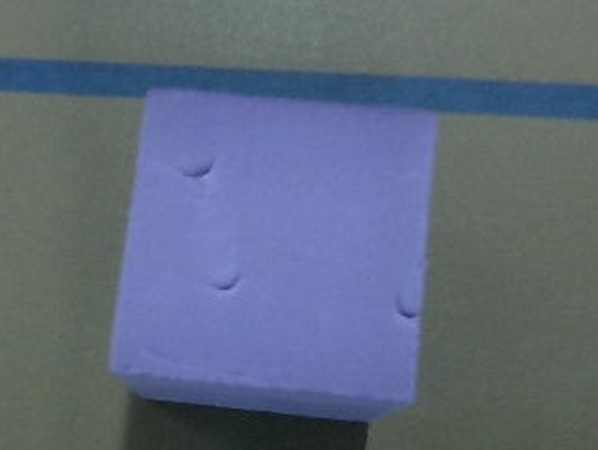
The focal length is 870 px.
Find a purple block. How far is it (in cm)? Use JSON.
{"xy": [269, 292], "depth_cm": 17.1}
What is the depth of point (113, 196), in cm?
24.2
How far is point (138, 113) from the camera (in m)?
0.24
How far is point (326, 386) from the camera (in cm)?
16.9
